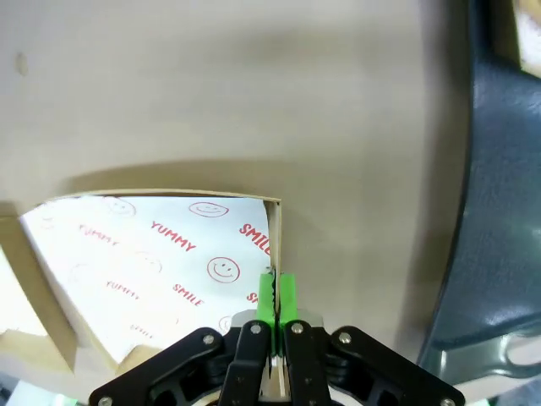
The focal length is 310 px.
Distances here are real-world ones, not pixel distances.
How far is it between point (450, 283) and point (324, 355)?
0.112 meters

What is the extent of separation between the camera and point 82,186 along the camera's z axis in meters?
0.151

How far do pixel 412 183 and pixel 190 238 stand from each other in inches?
4.69

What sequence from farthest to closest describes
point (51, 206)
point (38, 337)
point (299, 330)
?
point (38, 337)
point (51, 206)
point (299, 330)

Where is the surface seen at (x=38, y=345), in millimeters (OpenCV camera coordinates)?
(-226, 131, 214)

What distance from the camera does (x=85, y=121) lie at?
5.32 inches

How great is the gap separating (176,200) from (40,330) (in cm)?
21.9

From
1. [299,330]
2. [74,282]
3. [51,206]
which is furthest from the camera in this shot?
[74,282]

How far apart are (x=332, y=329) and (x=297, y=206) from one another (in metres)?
0.091

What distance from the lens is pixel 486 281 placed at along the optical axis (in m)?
0.161

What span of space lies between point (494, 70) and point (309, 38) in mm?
92

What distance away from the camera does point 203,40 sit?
11.8cm

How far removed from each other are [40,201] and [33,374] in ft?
0.946

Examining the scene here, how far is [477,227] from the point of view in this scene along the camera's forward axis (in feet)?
0.473

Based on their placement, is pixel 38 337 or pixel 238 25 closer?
pixel 238 25

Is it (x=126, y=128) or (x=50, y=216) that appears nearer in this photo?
(x=126, y=128)

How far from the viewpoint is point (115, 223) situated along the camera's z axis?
15.8 centimetres

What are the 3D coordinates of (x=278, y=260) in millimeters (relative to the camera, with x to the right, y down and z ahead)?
(3, 24, 143)

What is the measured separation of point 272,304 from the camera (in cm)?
12.5

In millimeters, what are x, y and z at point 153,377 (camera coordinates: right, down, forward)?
(-36, 51, 80)

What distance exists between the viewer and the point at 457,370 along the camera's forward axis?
0.181 meters

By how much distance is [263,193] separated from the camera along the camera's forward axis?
14.9cm

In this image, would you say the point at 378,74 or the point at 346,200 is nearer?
the point at 378,74
